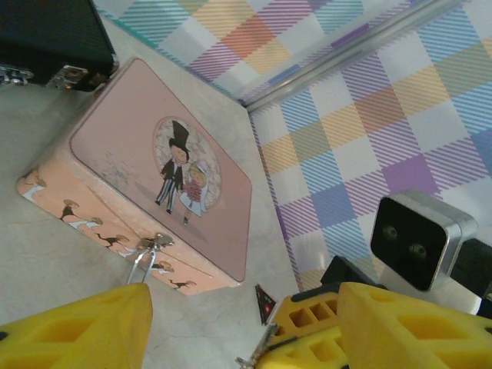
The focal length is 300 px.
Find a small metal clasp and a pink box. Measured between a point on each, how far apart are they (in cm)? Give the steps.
Small metal clasp: at (151, 246), depth ≈ 29.9 cm
Pink box: at (137, 172), depth ≈ 27.9 cm
Offset across the image ≈ 7.3 cm
Depth offset = 29.9 - 27.9 = 2.0 cm
Straight-line distance = sqrt(offset across the image^2 + depth offset^2) = sqrt(7.3^2 + 2.0^2) = 7.6 cm
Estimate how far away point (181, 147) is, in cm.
35.1
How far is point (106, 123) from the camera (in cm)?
26.8
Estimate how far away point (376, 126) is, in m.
0.697
